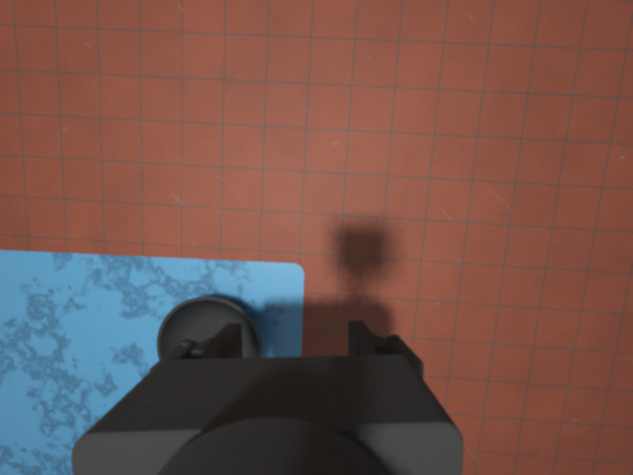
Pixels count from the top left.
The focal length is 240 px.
- distance from camera to the spot at pixel (623, 127)? Give it in inches. A rough figure will do.
= 8
- I'm checking: the spot at pixel (139, 186) further than 6 inches from the camera? True or false?
= True.
- How far does the spot at pixel (591, 284) lie from the point of view of this shot? Give it in inches. A rough figure will do.
= 9
- From where this photo was taken, how far away is the spot at pixel (502, 327)? Give it in inches. A rough figure will do.
= 9
- need distance the spot at pixel (457, 299) to the spot at pixel (551, 439)
Give it in inches. A rough figure will do.
= 7
- Say the depth of the spot at pixel (551, 439). Give it in inches. A rough figure will do.
= 9
- What's the camera's distance to the spot at pixel (452, 129)? Give it in inches. A rough figure will do.
= 8
